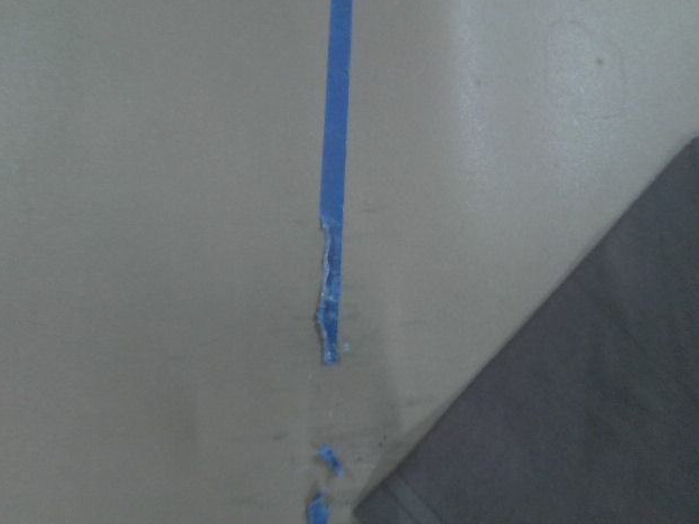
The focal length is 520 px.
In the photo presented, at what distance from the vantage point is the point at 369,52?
0.767 feet

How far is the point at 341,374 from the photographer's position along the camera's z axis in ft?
0.671

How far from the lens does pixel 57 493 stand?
0.190 metres

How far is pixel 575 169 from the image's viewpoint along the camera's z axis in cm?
22.8

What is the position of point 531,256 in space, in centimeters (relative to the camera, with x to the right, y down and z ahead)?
(7.7, -0.2, 21.9)

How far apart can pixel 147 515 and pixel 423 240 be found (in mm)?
149

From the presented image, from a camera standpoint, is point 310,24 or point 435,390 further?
point 310,24

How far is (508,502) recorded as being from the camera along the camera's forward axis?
198mm

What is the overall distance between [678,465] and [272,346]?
0.168 meters

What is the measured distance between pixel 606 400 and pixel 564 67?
148 millimetres

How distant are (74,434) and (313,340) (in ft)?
0.312

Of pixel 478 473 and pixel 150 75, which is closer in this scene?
pixel 478 473

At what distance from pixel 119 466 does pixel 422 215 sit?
15.3cm

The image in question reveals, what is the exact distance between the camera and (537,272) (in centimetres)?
21.8

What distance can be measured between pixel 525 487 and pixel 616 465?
38 millimetres

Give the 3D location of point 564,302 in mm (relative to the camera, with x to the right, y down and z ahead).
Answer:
(89, 17, 216)

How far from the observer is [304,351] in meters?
0.205

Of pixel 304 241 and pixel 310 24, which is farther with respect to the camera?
pixel 310 24

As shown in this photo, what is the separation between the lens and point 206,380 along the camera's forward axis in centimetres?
20.1

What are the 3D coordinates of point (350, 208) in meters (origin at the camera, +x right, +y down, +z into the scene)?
(0.000, -0.022, 0.218)

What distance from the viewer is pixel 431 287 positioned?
0.214m
